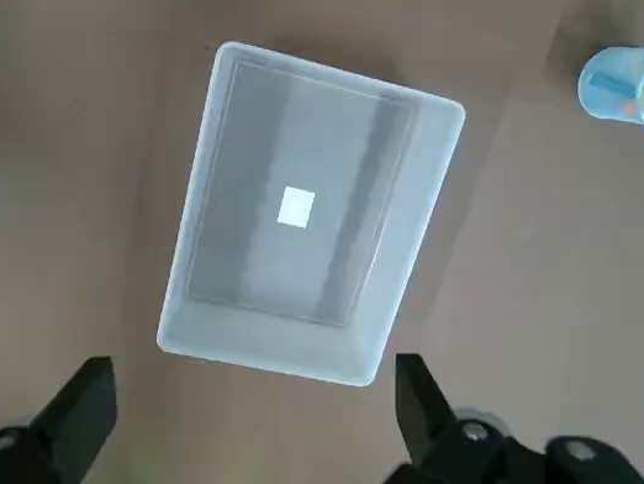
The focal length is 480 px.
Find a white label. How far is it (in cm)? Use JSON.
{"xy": [296, 203], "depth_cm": 57.3}
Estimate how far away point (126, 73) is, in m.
0.52
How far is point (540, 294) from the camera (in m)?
0.62
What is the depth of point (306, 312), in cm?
61.2
